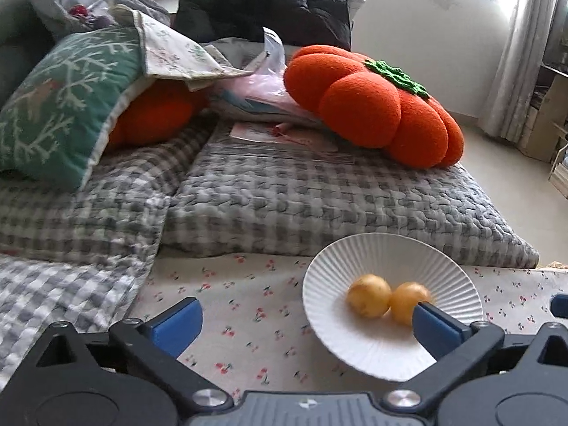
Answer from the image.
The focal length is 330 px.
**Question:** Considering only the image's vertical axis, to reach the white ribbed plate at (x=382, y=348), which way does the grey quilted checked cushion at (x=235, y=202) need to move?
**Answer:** Down.

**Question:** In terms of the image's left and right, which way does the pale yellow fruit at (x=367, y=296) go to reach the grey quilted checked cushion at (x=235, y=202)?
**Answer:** Left.

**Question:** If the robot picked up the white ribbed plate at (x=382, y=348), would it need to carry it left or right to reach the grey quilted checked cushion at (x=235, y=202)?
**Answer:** Left.

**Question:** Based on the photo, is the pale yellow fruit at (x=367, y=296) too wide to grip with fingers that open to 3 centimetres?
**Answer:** Yes.

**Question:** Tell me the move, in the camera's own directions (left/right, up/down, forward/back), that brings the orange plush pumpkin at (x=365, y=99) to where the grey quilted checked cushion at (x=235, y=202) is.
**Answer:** Left: 17.9 centimetres / down: 15.7 centimetres / back: 3.6 centimetres.

